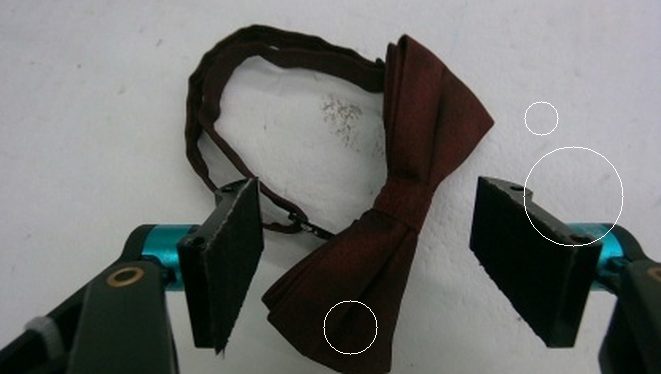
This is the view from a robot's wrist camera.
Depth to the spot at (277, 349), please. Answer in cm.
approx. 13.5cm
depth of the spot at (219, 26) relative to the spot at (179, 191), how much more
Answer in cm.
approx. 2.6cm
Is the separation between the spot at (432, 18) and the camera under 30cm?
yes
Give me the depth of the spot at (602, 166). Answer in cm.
approx. 14.6cm
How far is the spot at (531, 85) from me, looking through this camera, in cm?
approx. 15.9cm
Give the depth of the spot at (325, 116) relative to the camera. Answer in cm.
approx. 16.2cm
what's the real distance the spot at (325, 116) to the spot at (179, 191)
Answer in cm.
approx. 7.5cm
